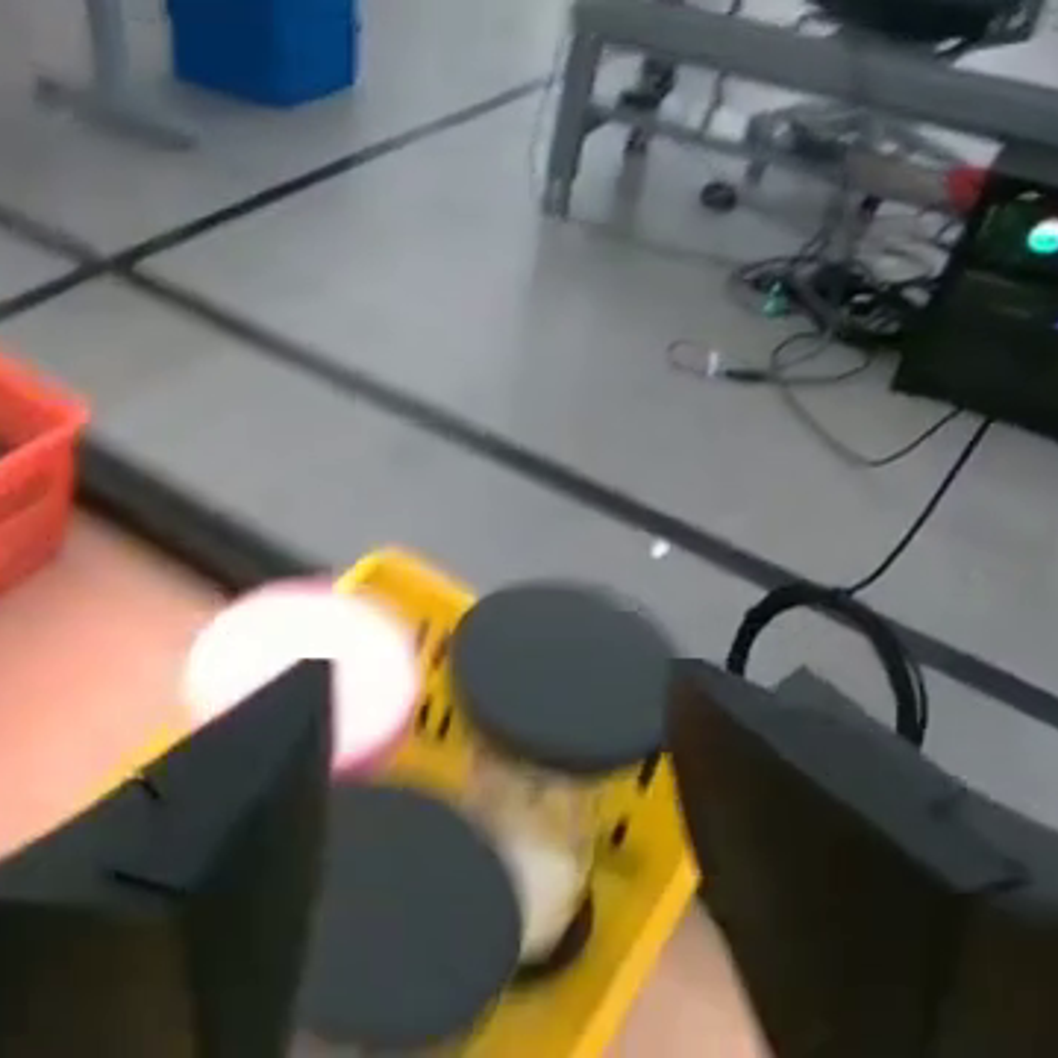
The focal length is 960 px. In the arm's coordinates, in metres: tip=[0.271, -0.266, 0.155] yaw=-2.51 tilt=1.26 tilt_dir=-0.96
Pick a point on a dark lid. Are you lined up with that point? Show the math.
Dark lid: at (559, 662)
Spot straight below the gripper: (456, 991)
Error right in the image ≈ 0.021 m
Error up in the image ≈ 0.056 m
Image right, in the arm's axes = (cos(yaw), sin(yaw)) = (cos(-2.51), sin(-2.51)) = (-0.807, -0.590)
Image up, in the arm's axes = (-sin(yaw), cos(yaw)) = (0.590, -0.807)
Move = error right × image right + error up × image up = 0.021 × (-0.807, -0.590) + 0.056 × (0.590, -0.807) = (0.016, -0.058) m
Goal = tip + move = (0.271, -0.266) + (0.016, -0.058) = (0.287, -0.324) m
Distance to move = √(0.016² + (-0.058)²) = 0.060 m
Lined up (within 0.02 m)? 0.060 ≥ 0.02, so no
